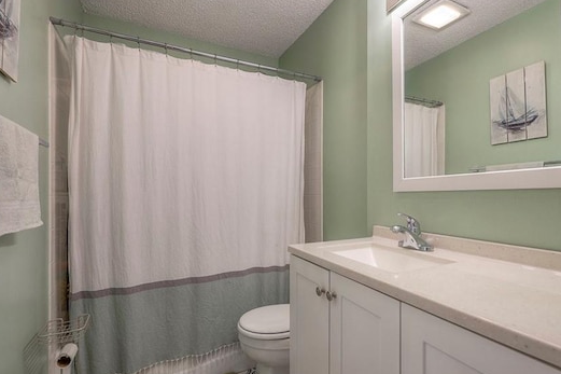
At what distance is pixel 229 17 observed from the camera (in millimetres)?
2156

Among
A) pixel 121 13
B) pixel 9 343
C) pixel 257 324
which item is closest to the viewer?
pixel 9 343

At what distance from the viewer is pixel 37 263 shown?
1.24 meters

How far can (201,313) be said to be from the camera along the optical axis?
1701mm

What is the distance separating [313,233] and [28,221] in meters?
1.53

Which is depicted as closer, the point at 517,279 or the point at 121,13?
the point at 517,279

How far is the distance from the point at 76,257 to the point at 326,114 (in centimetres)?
168

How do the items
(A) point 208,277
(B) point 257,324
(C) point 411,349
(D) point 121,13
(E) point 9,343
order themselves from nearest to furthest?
1. (C) point 411,349
2. (E) point 9,343
3. (B) point 257,324
4. (A) point 208,277
5. (D) point 121,13

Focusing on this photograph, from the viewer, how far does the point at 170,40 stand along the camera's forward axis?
240 cm

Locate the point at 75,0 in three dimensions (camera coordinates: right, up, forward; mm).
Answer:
(-1300, 1191, 1973)

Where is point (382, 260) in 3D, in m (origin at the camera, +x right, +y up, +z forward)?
(0.47, -0.34, 1.21)

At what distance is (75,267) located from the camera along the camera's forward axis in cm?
146

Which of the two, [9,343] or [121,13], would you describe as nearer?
[9,343]

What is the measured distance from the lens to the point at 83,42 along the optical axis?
1.54 meters

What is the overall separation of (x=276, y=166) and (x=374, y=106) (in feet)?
2.42

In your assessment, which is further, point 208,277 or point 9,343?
point 208,277

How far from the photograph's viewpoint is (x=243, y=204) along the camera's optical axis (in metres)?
1.81

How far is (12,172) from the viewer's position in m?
0.90

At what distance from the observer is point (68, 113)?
158cm

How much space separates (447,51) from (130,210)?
5.76 feet

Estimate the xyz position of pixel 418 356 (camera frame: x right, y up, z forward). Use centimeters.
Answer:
(32, -40, 60)

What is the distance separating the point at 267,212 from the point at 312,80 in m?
1.05

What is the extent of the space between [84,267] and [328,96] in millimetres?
1760
